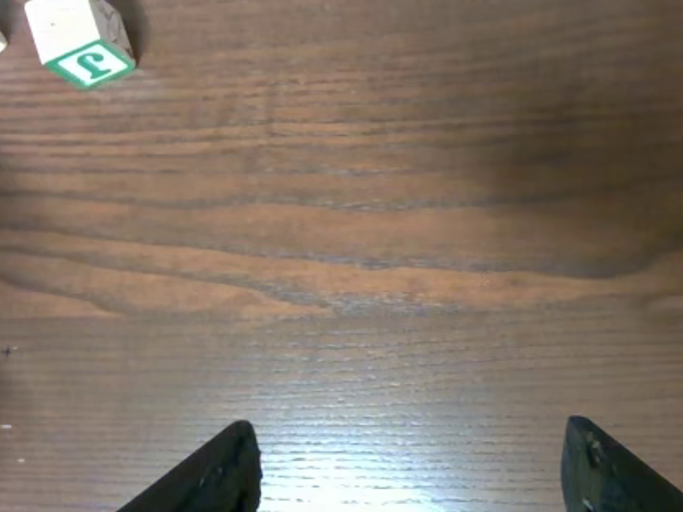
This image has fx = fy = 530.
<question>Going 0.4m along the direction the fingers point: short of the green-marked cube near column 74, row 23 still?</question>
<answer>No</answer>
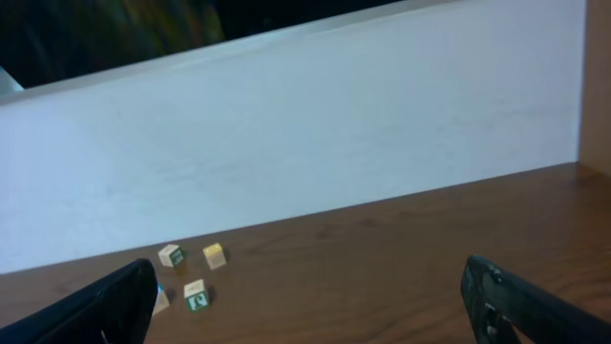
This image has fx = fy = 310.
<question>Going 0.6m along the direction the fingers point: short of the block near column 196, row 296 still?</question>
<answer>No</answer>
